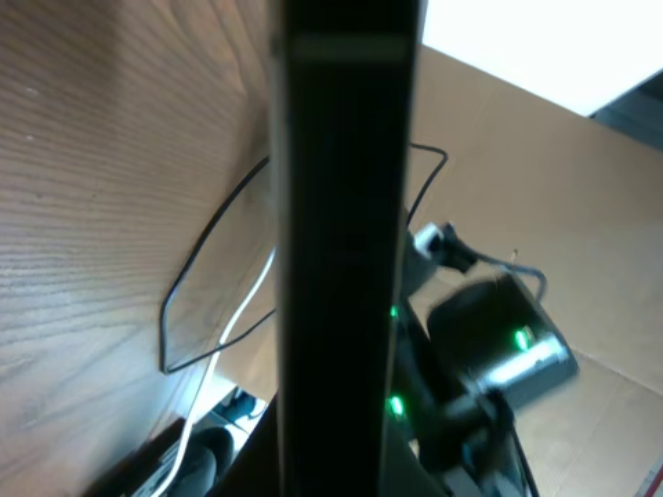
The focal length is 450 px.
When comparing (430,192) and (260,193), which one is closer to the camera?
(260,193)

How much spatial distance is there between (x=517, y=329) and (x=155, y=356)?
305mm

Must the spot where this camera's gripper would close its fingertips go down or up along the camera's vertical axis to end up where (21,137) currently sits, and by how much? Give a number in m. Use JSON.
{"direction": "up", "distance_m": 0.073}

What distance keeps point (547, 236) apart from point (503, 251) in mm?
90

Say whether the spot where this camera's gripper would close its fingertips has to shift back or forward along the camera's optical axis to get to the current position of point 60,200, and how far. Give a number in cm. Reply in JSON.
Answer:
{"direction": "forward", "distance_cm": 9.4}

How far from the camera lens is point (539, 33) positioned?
2.184ft

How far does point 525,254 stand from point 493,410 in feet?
2.349

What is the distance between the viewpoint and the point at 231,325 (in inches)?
24.20

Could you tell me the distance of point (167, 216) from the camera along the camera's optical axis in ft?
0.941

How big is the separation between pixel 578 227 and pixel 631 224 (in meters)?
0.098

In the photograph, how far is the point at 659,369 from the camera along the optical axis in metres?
0.869

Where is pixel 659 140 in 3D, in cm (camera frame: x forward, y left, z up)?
(91.7, -67.1, 22.2)

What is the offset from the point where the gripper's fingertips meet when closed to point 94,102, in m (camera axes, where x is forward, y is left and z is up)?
(0.084, 0.094, 0.093)

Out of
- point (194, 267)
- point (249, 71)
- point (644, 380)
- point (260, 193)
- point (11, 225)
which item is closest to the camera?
point (11, 225)

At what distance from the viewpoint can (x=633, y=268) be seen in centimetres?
87.5

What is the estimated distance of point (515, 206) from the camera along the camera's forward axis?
91.3 centimetres

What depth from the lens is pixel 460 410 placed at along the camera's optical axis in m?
0.264

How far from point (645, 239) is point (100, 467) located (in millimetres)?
970

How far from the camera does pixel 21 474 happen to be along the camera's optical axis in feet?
0.904

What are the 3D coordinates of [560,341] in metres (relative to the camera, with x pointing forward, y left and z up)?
(0.249, -0.127, -0.052)

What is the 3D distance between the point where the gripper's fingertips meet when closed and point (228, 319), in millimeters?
510

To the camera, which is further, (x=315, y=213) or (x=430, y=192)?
(x=430, y=192)

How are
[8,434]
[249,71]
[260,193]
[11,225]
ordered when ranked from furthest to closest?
[260,193] > [249,71] > [8,434] > [11,225]

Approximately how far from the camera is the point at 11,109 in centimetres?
14.7

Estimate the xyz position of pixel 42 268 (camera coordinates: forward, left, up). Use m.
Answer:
(0.199, 0.130, -0.009)

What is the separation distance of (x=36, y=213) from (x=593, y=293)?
37.75 inches
